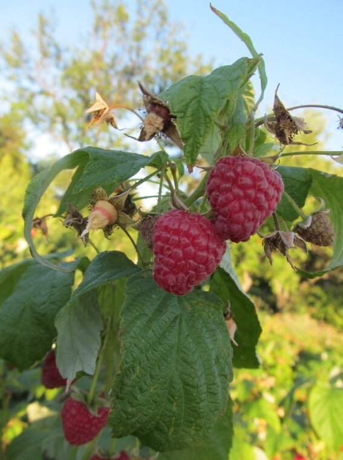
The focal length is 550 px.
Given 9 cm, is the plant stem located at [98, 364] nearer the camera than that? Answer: No
